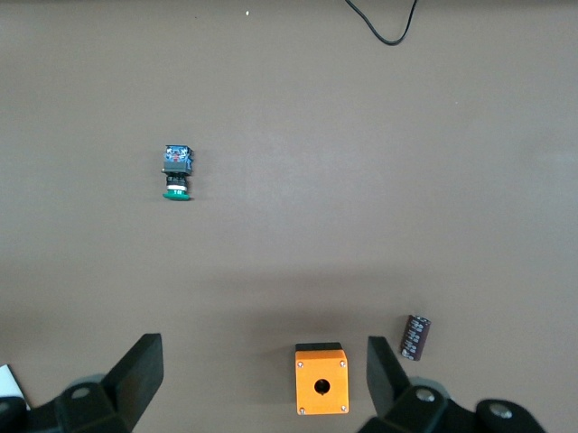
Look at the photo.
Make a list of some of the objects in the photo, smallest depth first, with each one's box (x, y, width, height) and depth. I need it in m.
- orange box: [295, 343, 55, 72], 0.487 m
- black cylindrical capacitor: [400, 315, 31, 46], 0.521 m

